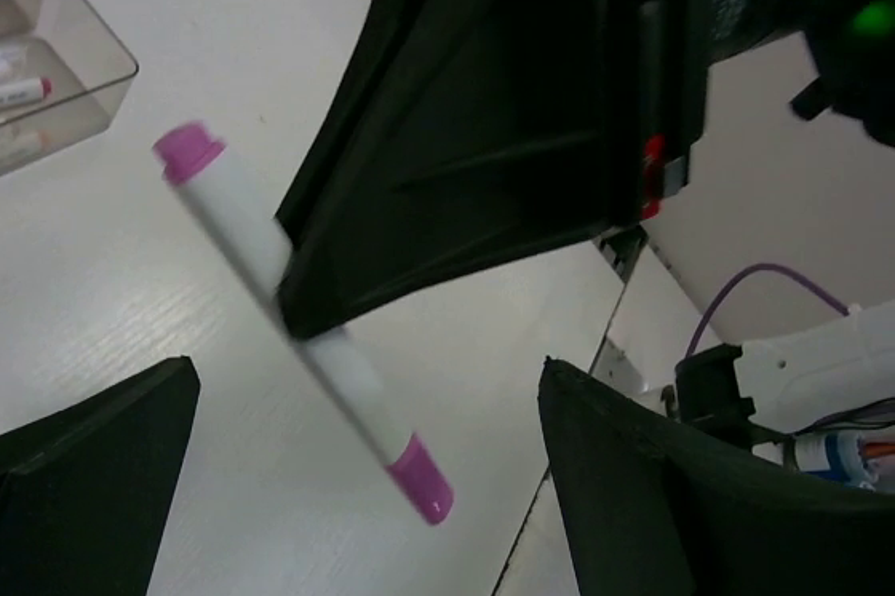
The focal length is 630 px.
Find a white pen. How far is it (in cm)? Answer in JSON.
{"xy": [203, 171], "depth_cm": 11.7}
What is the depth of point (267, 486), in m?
0.399
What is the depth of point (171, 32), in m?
0.487
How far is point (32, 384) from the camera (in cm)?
34.0
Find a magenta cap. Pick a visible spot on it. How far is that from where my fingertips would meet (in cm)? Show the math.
Where the fingertips would meet: pixel (361, 374), depth ≈ 14.9 cm
Magenta cap: pixel (417, 475), depth ≈ 16.8 cm
Forward = object depth - fingertip depth = 16.8 - 14.9 = 1.9 cm
Right of the fingertips ≈ 1.4 cm
Down from the fingertips ≈ 3.0 cm
Straight-line distance = sqrt(forward^2 + right^2 + down^2) = sqrt(1.9^2 + 1.4^2 + 3.0^2) = 3.8 cm
